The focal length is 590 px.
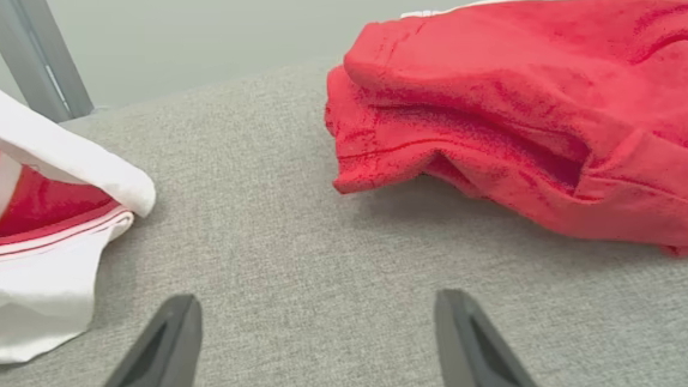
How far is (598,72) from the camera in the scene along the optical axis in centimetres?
27.8

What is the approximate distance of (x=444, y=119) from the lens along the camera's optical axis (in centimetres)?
22.5

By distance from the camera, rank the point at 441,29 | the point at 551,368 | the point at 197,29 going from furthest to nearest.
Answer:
the point at 197,29 > the point at 441,29 > the point at 551,368

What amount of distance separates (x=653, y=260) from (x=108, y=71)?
678 millimetres

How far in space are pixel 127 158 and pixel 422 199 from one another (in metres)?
0.176

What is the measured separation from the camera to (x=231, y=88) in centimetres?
41.9

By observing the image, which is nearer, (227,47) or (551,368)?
(551,368)

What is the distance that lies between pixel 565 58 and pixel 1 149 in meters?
0.250

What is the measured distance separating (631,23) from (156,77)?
59.1 cm

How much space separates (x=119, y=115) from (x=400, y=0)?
0.455 m

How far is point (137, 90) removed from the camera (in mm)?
754

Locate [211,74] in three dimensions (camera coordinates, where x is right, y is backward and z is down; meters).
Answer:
(-0.169, -0.761, -0.149)

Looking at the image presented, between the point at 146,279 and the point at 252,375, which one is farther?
the point at 146,279

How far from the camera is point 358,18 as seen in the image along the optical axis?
0.764 meters

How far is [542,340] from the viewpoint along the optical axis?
19.6 cm

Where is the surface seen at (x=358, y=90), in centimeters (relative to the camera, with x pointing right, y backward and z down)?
(0.6, -25.0, -4.1)

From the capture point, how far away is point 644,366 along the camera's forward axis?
0.610 feet

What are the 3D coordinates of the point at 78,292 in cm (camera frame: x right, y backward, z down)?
(-10.0, -21.2, 3.7)

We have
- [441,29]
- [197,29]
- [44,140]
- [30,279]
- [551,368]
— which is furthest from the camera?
[197,29]

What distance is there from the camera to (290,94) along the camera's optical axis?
381 millimetres

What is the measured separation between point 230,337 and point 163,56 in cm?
60.3

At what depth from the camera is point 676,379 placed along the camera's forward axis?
0.596 ft
